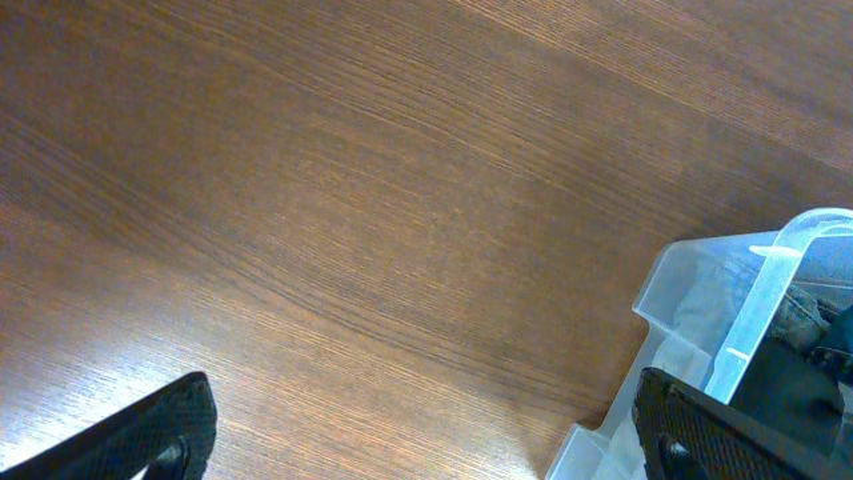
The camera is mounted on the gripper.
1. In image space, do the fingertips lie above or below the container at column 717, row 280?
below
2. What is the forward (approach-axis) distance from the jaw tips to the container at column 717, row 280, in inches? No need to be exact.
7 inches
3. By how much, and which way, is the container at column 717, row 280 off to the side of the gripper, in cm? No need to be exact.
19 centimetres to the right
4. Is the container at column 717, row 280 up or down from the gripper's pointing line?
down
